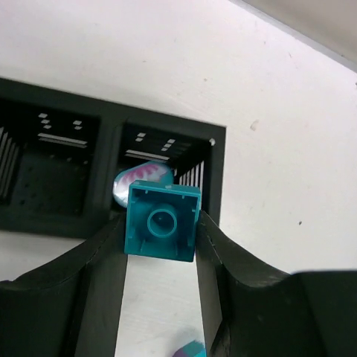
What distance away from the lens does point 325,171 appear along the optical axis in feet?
1.425

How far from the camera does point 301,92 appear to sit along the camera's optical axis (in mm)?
453

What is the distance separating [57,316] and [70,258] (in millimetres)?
32

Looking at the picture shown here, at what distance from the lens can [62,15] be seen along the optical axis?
14.38 inches

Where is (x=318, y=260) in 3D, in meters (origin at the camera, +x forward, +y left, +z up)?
(0.400, -0.191, -0.112)

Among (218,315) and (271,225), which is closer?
(218,315)

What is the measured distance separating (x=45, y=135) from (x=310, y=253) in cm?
35.9

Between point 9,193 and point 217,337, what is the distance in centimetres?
26.4

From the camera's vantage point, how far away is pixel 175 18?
41.3 centimetres

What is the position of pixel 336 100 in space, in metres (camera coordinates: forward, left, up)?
(0.471, -0.252, 0.124)

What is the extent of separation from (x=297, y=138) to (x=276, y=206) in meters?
0.111

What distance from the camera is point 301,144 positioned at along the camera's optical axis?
43.2cm

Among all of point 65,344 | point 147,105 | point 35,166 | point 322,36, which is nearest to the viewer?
point 65,344

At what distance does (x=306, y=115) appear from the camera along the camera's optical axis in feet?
1.464

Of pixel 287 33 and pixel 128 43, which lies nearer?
pixel 128 43

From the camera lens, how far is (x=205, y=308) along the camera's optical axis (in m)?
0.105

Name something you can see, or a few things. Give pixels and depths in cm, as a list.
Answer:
- teal lego (160,221): 13.9 cm

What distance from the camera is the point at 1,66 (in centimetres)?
33.2
